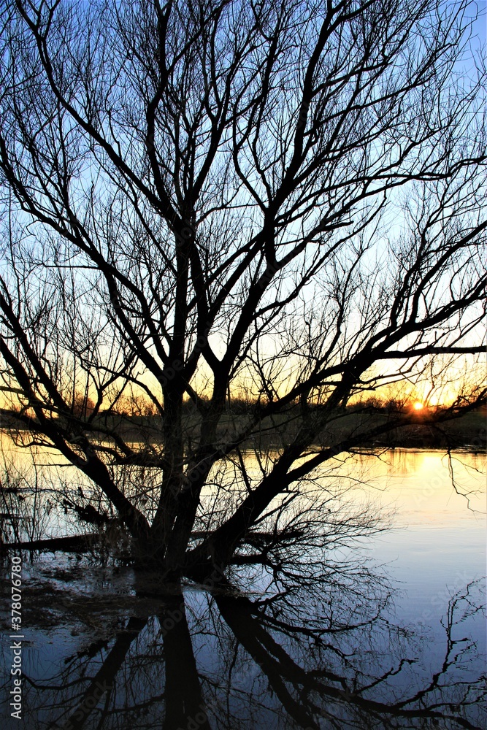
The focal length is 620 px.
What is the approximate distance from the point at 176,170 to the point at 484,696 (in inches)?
191

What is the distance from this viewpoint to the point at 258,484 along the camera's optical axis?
5938 millimetres

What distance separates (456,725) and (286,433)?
2774 millimetres

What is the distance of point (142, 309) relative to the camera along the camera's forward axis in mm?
5570

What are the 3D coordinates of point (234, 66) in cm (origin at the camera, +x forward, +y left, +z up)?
(571, 9, 273)

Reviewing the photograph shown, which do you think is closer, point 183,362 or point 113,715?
point 113,715

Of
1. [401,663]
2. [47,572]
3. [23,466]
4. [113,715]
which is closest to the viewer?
[113,715]

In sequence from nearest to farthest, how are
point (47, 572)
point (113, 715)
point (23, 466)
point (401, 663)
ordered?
point (113, 715)
point (401, 663)
point (47, 572)
point (23, 466)

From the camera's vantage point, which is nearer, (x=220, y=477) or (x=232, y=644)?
(x=232, y=644)

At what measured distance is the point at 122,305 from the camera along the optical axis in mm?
5480

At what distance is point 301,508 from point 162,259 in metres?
2.80

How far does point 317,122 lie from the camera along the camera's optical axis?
18.5 feet

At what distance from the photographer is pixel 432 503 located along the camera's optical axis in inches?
332

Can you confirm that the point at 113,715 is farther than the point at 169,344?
No

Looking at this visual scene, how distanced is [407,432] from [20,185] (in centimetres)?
428

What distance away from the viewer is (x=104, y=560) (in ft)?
19.0

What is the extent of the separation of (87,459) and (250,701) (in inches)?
109

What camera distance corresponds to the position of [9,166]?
5.64 metres

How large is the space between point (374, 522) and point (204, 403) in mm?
2412

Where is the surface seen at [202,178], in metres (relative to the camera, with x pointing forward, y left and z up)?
(5.95, 0.39, 1.78)

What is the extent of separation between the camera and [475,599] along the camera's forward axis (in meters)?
5.19

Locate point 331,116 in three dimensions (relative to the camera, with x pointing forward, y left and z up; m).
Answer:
(5.67, -0.80, 2.26)

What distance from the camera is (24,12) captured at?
544 centimetres
